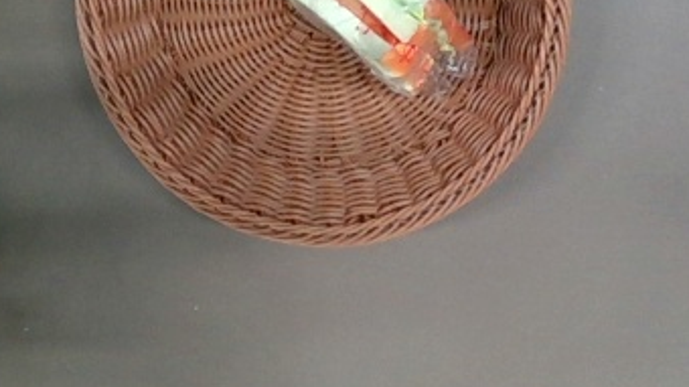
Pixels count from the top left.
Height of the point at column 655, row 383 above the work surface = 0mm
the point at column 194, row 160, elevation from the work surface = 35mm
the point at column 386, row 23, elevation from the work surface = 120mm
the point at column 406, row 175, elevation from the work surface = 28mm
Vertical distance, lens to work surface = 518mm
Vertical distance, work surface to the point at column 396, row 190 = 34mm
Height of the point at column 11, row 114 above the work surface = 0mm
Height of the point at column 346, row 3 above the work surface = 103mm
